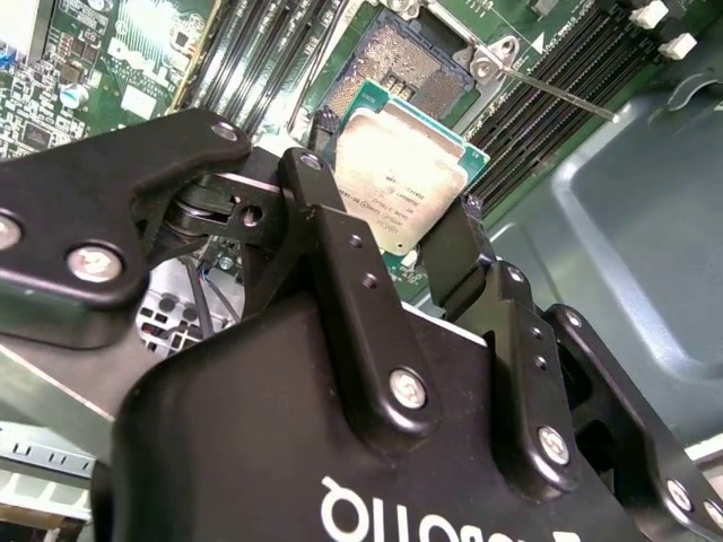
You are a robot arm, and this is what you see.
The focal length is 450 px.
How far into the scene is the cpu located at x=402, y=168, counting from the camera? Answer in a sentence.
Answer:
I'd estimate 14.3 centimeters.
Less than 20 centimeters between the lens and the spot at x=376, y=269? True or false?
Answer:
True.
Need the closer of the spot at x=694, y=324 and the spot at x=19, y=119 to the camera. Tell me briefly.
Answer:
the spot at x=694, y=324
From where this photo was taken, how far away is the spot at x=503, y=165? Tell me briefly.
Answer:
Depth: 22.3 centimeters.
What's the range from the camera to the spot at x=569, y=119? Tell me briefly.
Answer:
About 20.9 centimeters from the camera.
